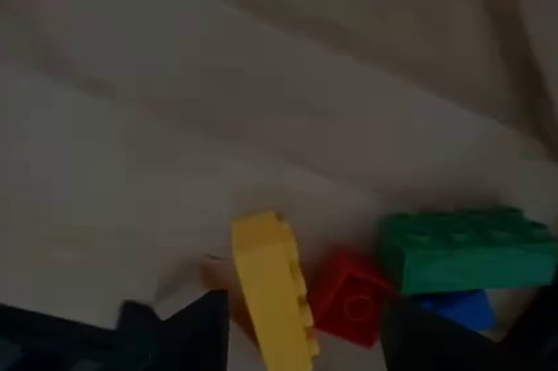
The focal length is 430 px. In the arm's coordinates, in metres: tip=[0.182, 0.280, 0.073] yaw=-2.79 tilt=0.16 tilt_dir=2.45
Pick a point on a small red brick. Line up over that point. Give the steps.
Small red brick: at (350, 296)
Going straight down, the gripper lands at: (278, 187)
Offset right in the image ~ 0.028 m
Offset up in the image ~ -0.039 m
Image right, in the arm's axes = (cos(yaw), sin(yaw)) = (cos(-2.79), sin(-2.79)) = (-0.939, -0.344)
Image up, in the arm's axes = (-sin(yaw), cos(yaw)) = (0.344, -0.939)
Move = offset right * image right + offset up * image up = 0.028 * (-0.939, -0.344) + (-0.039) * (0.344, -0.939) = (-0.040, 0.027) m
New position = tip + move = (0.182, 0.280) + (-0.040, 0.027) = (0.142, 0.307) m
Distance to move = sqrt((-0.040)**2 + 0.027**2) = 0.048 m
Lined up before moving (within 0.02 m)? 0.048 >= 0.02, so no
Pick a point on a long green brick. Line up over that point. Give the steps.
Long green brick: at (469, 251)
Going straight down, the gripper lands at: (278, 187)
Offset right in the image ~ 0.070 m
Offset up in the image ~ -0.015 m
Image right, in the arm's axes = (cos(yaw), sin(yaw)) = (cos(-2.79), sin(-2.79)) = (-0.939, -0.344)
Image up, in the arm's axes = (-sin(yaw), cos(yaw)) = (0.344, -0.939)
Move = offset right * image right + offset up * image up = 0.070 * (-0.939, -0.344) + (-0.015) * (0.344, -0.939) = (-0.071, -0.010) m
New position = tip + move = (0.182, 0.280) + (-0.071, -0.010) = (0.111, 0.270) m
Distance to move = sqrt((-0.071)**2 + (-0.010)**2) = 0.072 m
Lined up before moving (within 0.02 m)? 0.072 >= 0.02, so no
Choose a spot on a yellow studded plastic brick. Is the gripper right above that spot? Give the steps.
Yellow studded plastic brick: at (276, 296)
Going straight down, the gripper lands at: (278, 187)
Offset right in the image ~ -0.004 m
Offset up in the image ~ -0.027 m
Image right, in the arm's axes = (cos(yaw), sin(yaw)) = (cos(-2.79), sin(-2.79)) = (-0.939, -0.344)
Image up, in the arm's axes = (-sin(yaw), cos(yaw)) = (0.344, -0.939)
Move = offset right * image right + offset up * image up = -0.004 * (-0.939, -0.344) + (-0.027) * (0.344, -0.939) = (-0.006, 0.027) m
New position = tip + move = (0.182, 0.280) + (-0.006, 0.027) = (0.176, 0.307) m
Distance to move = sqrt((-0.006)**2 + 0.027**2) = 0.028 m
Lined up (within 0.02 m)? 0.028 >= 0.02, so no
